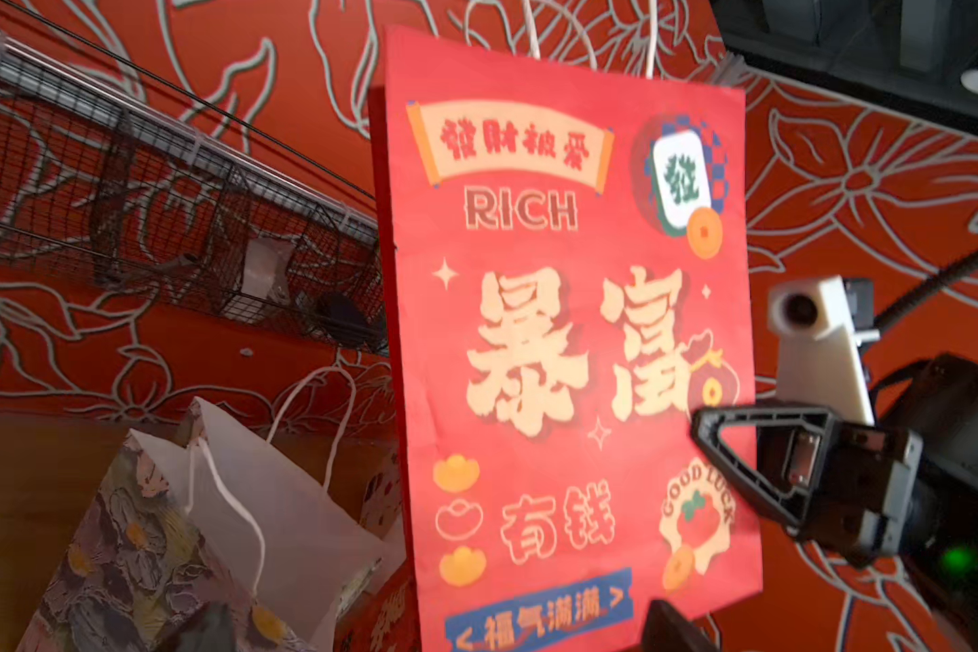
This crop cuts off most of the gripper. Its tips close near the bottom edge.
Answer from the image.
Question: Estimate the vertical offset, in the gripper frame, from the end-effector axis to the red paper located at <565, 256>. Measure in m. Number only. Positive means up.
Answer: 0.034

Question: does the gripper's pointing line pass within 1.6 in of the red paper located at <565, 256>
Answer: No

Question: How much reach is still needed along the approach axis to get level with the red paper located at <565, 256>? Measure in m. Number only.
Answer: 0.148

